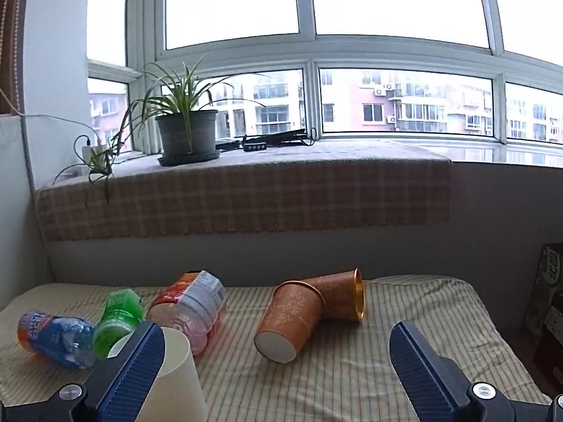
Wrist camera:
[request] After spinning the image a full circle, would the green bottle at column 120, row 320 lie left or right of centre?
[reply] left
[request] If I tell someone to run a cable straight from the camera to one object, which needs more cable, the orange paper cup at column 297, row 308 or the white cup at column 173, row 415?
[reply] the orange paper cup
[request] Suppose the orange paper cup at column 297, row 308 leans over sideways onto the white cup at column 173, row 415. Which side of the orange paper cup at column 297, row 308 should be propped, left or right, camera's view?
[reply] left
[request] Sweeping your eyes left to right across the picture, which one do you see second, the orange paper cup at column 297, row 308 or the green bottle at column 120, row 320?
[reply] the orange paper cup
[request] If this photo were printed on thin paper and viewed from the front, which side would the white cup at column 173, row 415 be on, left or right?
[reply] left
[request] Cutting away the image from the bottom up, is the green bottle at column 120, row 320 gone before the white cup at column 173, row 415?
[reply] no
